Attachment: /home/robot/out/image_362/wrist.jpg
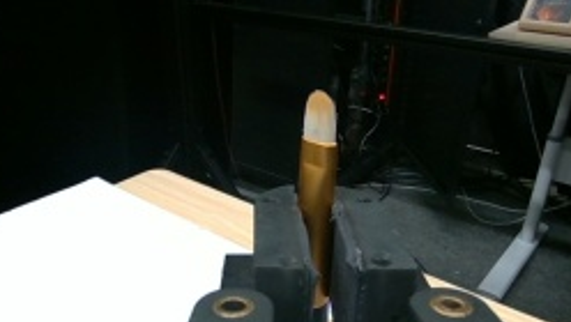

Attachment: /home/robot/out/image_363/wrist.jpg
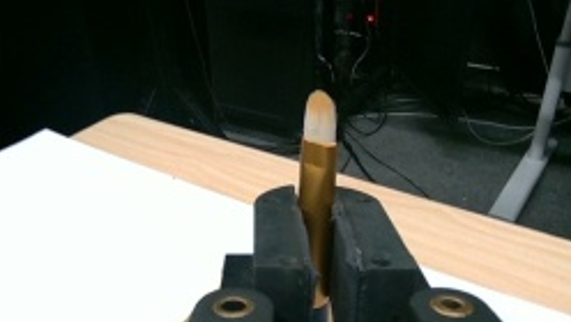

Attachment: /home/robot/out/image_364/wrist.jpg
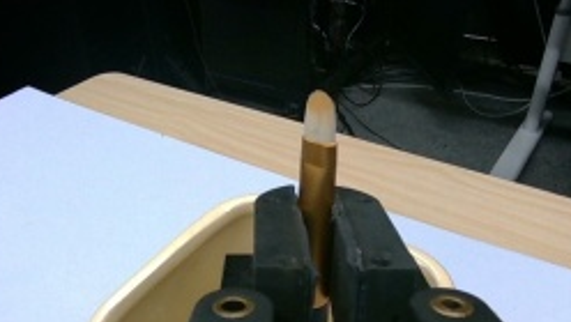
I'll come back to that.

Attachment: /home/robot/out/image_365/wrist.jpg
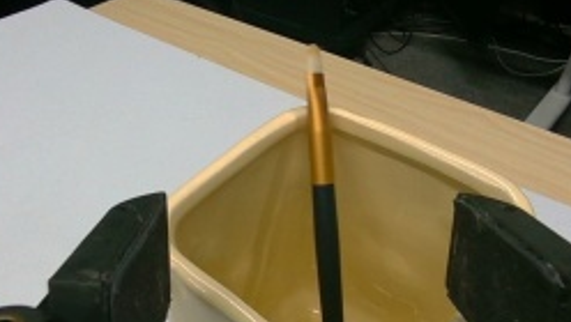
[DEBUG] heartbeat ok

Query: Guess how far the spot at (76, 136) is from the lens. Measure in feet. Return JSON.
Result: {"result_ft": 1.1}
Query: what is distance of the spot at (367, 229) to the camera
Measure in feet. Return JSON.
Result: {"result_ft": 0.6}
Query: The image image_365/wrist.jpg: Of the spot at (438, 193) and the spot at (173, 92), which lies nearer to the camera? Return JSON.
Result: {"result": "spot at (438, 193)"}
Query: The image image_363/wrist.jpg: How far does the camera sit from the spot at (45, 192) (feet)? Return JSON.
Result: {"result_ft": 1.4}
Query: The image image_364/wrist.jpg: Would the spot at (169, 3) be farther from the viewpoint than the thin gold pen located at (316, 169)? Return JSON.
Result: {"result": true}
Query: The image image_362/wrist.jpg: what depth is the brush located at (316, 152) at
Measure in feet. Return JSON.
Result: {"result_ft": 0.3}
